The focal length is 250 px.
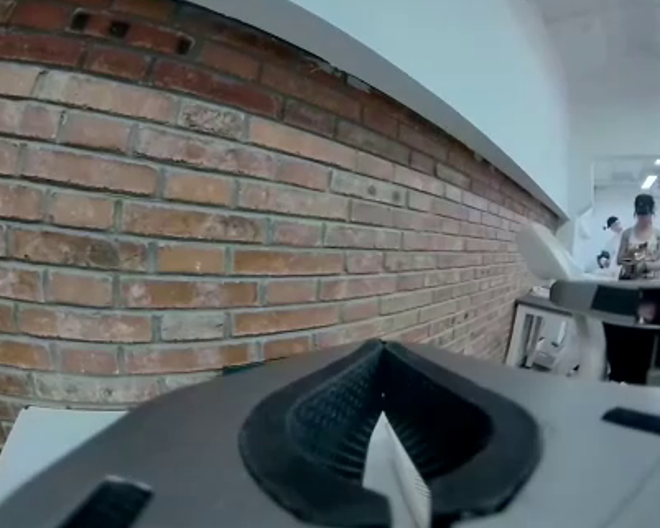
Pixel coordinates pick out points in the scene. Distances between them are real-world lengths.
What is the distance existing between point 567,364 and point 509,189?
82.05 inches

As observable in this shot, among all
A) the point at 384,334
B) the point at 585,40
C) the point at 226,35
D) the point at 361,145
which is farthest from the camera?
the point at 585,40

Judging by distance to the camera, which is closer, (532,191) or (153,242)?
(153,242)

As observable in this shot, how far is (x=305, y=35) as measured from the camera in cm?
32.7

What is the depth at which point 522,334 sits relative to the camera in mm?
1391

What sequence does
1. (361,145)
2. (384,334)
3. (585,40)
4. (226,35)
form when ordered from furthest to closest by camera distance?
1. (585,40)
2. (384,334)
3. (361,145)
4. (226,35)

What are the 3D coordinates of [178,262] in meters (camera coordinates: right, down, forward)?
(-0.252, 0.004, 0.401)

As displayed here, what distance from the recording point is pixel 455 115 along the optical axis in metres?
0.511

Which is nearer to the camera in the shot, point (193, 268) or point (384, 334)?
point (193, 268)

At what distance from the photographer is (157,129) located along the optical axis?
1.095 feet

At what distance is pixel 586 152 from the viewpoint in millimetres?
1572

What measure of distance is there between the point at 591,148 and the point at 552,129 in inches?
53.30

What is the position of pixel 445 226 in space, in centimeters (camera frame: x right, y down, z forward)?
(38.4, -12.0, 76.5)

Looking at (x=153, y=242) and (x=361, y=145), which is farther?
(x=361, y=145)

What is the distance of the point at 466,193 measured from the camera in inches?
31.93

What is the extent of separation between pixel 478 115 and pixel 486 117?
0.200 ft

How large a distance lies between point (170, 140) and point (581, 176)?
3.232 metres

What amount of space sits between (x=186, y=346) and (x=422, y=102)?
71.5 cm

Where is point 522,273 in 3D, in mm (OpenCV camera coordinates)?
(1273, 114, 1369)

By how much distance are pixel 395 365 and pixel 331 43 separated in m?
0.493

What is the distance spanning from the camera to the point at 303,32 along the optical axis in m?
0.317

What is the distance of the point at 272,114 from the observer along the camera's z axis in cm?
41.8

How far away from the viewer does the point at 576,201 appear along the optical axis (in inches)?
69.16
